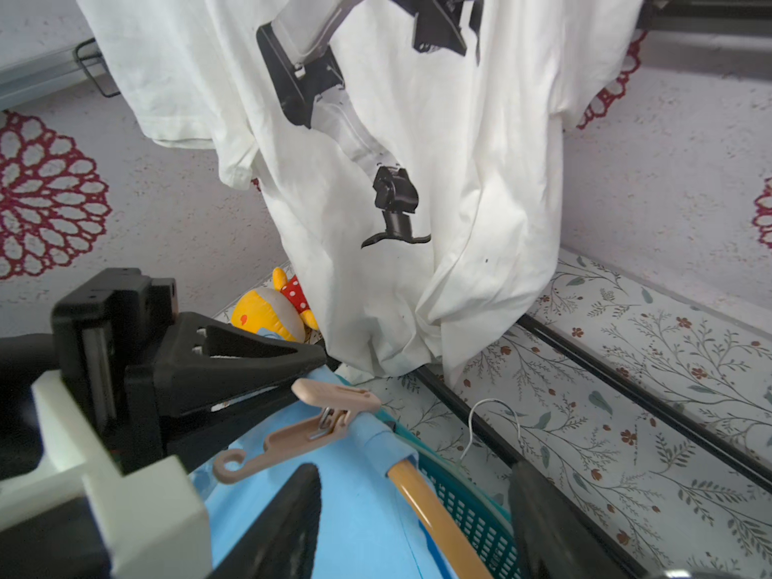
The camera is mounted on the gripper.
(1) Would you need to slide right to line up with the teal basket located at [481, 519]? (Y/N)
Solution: Y
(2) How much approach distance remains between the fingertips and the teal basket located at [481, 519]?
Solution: Roughly 4.6 in ahead of the tips.
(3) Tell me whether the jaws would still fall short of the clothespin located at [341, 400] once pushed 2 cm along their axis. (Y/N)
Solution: Y
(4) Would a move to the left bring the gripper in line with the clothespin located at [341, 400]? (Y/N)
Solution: Y
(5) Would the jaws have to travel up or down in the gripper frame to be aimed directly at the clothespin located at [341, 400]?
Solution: It's down.
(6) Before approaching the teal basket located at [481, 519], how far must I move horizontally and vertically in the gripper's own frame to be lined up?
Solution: Move 2.2 in right and 8.1 in down.
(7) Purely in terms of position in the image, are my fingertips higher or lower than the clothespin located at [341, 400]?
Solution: In the image, the fingertips appear lower than the clothespin located at [341, 400].
